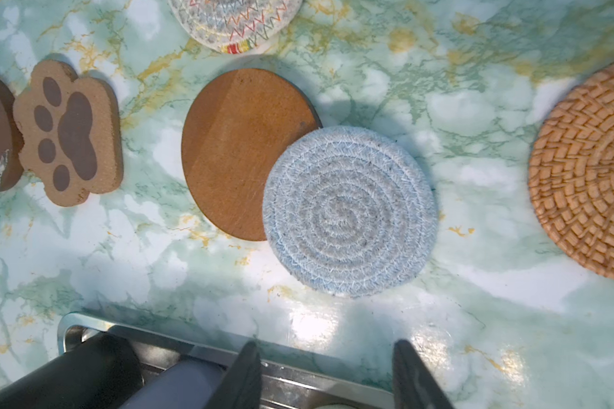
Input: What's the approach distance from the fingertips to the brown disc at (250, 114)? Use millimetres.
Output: 144 millimetres
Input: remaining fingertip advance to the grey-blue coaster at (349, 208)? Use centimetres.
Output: 10.6 centimetres
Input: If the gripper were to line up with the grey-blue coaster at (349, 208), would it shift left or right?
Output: Right
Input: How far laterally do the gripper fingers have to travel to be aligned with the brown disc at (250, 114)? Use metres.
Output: 0.046 metres to the left
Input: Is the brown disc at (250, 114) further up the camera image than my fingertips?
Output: Yes
